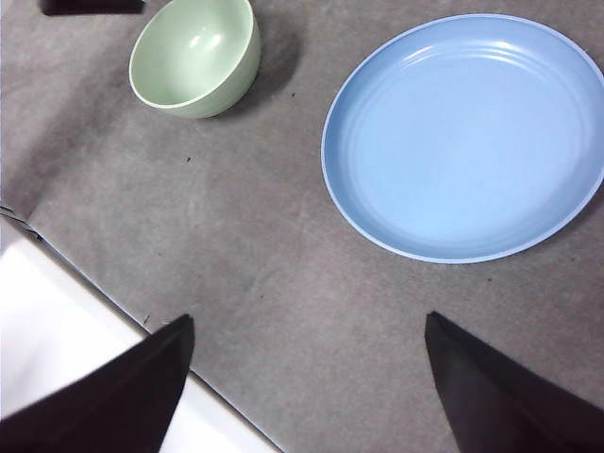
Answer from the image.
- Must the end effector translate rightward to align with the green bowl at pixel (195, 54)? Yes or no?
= No
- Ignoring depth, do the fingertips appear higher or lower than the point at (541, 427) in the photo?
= Higher
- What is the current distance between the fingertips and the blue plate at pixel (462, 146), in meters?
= 0.254
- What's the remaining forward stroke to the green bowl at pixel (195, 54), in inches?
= 15.9
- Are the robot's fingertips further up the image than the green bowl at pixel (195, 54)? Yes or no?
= No
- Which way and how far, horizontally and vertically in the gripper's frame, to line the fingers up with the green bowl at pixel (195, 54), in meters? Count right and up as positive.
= [-0.125, 0.077]
